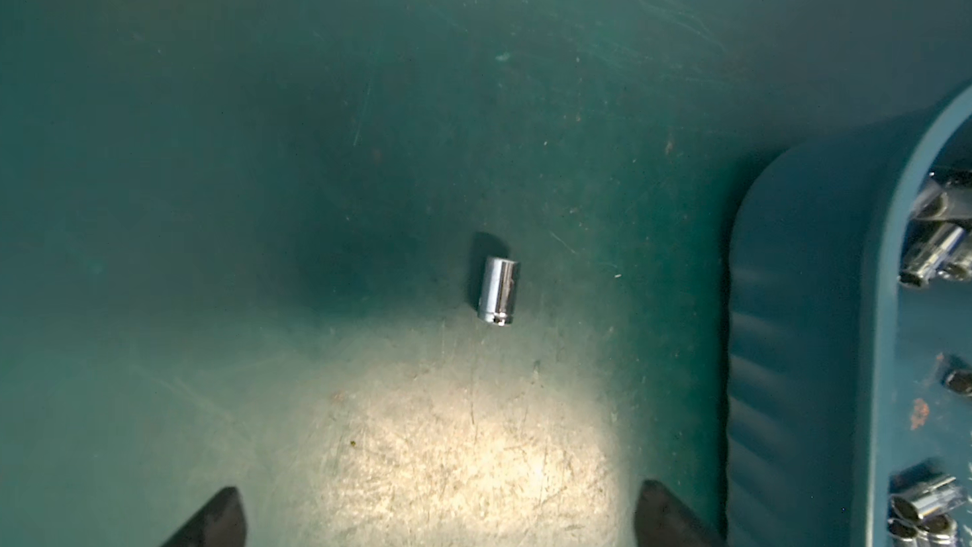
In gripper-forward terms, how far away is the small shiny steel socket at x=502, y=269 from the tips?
Roughly 0.063 metres.
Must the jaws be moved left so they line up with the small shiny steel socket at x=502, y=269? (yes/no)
No.
